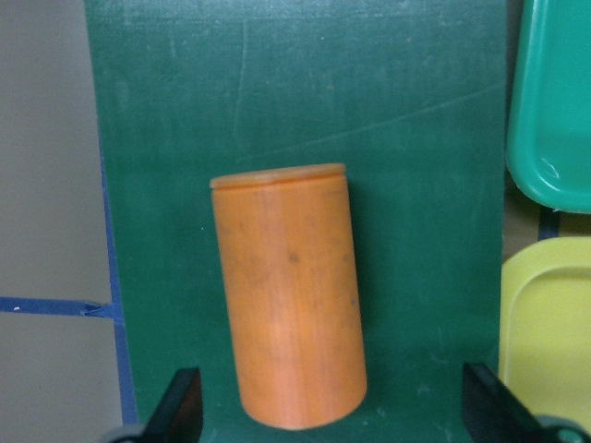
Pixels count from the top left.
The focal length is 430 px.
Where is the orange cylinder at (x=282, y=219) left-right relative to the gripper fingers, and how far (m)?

0.017m left, roughly.

